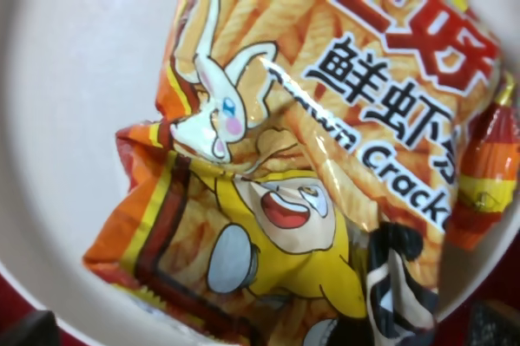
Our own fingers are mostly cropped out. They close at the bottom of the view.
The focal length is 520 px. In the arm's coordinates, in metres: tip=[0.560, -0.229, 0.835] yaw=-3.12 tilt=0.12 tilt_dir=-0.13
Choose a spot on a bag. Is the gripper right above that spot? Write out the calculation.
Bag: pixel (312, 218)
Spot straight below the gripper: (274, 241)
Gap right in the picture ≈ 0.012 m
Gap up in the picture ≈ 0.004 m
Picture right, in the arm's axes = (cos(yaw), sin(yaw)) = (cos(-3.12), sin(-3.12)) = (-1.000, -0.022)
Picture up, in the arm's axes = (-sin(yaw), cos(yaw)) = (0.022, -1.000)
Move = gap right * picture right + gap up * picture up = 0.012 * (-1.000, -0.022) + 0.004 * (0.022, -1.000) = (-0.012, -0.004) m
Goal = tip + move = (0.560, -0.229) + (-0.012, -0.004) = (0.548, -0.233) m
Distance to move = sqrt((-0.012)^2 + (-0.004)^2) = 0.013 m
Lined up (within 0.02 m)? 0.013 < 0.02, so yes
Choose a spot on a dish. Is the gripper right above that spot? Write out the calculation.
Dish: pixel (69, 130)
Spot straight below the gripper: (274, 241)
Gap right in the picture ≈ -0.085 m
Gap up in the picture ≈ 0.026 m
Picture right, in the arm's axes = (cos(yaw), sin(yaw)) = (cos(-3.12), sin(-3.12)) = (-1.000, -0.022)
Picture up, in the arm's axes = (-sin(yaw), cos(yaw)) = (0.022, -1.000)
Move = gap right * picture right + gap up * picture up = -0.085 * (-1.000, -0.022) + 0.026 * (0.022, -1.000) = (0.086, -0.024) m
Goal = tip + move = (0.560, -0.229) + (0.086, -0.024) = (0.646, -0.253) m
Distance to move = sqrt(0.086^2 + (-0.024)^2) = 0.089 m
Lined up (within 0.02 m)? 0.089 >= 0.02, so no
